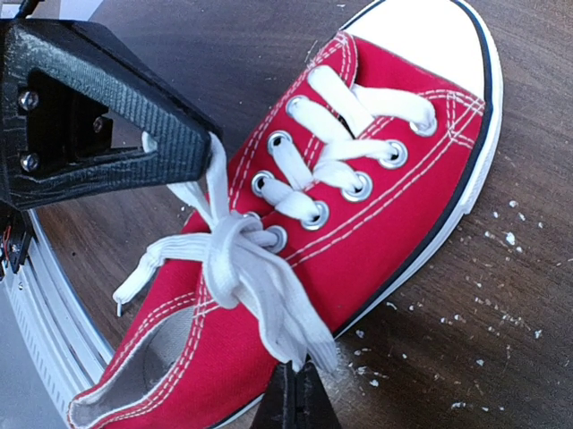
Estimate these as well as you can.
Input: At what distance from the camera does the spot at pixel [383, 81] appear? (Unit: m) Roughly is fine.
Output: 0.10
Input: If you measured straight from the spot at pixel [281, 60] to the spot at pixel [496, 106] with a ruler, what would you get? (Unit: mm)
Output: 131
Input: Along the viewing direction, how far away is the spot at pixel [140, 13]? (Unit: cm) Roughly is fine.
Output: 28
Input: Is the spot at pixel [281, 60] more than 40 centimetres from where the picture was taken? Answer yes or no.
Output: no
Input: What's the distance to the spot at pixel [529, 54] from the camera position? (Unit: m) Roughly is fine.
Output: 0.11
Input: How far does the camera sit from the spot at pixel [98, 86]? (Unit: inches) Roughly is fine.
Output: 3
